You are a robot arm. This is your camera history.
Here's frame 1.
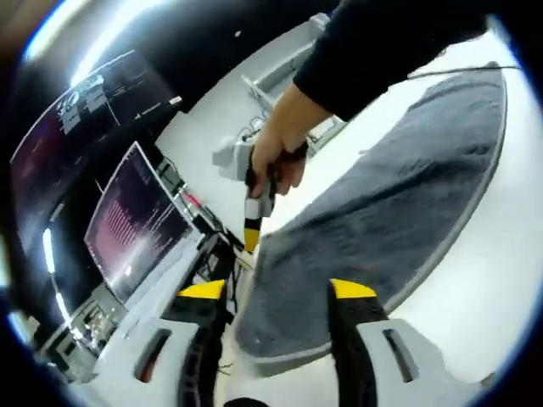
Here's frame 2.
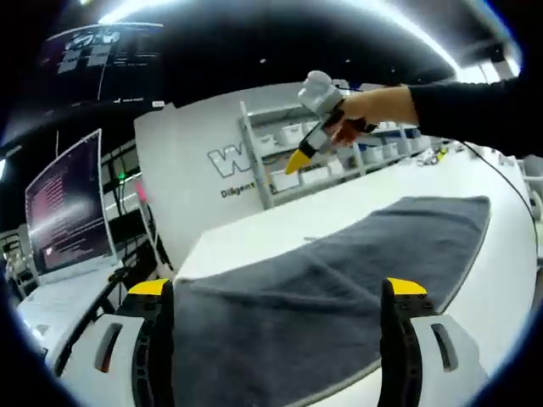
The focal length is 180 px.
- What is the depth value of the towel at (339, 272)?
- 26.7 centimeters
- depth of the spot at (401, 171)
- 96.2 centimeters
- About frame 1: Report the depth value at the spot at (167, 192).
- 27.6 centimeters
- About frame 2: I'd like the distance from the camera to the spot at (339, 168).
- 272.2 centimeters
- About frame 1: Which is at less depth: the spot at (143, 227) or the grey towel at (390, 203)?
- the grey towel at (390, 203)
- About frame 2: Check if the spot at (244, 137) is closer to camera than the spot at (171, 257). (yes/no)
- no
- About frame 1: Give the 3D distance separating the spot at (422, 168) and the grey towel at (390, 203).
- 7.3 centimeters
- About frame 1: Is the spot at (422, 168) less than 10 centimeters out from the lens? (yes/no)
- no
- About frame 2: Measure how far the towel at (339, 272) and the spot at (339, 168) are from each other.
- 270.7 centimeters
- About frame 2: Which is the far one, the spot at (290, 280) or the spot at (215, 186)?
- the spot at (215, 186)
